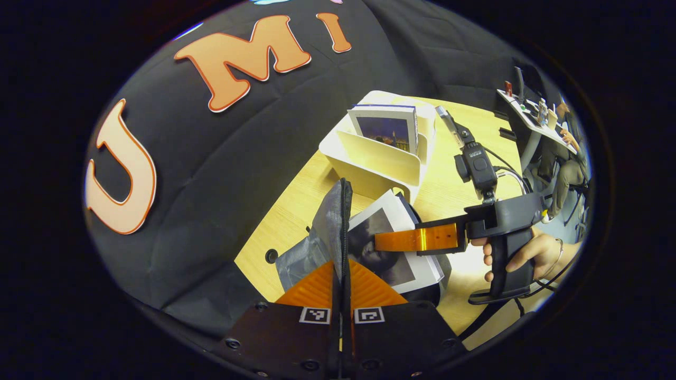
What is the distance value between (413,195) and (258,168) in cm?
47.5

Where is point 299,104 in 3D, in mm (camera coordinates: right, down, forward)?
(-131, -346, 490)

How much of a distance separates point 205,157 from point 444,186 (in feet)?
2.193

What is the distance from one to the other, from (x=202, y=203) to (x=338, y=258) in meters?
0.440

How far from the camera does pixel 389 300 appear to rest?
0.078 meters

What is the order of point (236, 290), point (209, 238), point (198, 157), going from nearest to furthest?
point (198, 157) < point (209, 238) < point (236, 290)

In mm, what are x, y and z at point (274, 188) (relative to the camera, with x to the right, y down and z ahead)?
(-229, -22, 581)

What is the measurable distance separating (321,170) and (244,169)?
0.289 m

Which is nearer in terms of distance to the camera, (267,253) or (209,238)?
(209,238)

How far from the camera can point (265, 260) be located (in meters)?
0.499

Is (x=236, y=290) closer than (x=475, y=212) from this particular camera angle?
No

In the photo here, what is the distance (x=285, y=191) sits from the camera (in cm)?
63.3

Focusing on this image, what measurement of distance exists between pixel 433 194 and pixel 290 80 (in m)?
0.594

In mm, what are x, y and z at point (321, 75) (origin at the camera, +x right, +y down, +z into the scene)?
(-58, -500, 479)

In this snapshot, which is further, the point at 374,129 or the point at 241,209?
the point at 241,209

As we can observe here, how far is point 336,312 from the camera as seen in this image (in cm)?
6.8

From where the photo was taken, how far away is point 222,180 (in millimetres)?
389

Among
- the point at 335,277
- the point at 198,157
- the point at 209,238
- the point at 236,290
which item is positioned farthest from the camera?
the point at 236,290

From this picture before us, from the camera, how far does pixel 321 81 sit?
19.56 inches

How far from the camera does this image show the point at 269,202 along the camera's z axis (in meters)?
0.587

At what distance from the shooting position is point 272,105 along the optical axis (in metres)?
0.413

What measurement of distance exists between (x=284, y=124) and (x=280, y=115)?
0.041 metres

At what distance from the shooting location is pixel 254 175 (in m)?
0.481
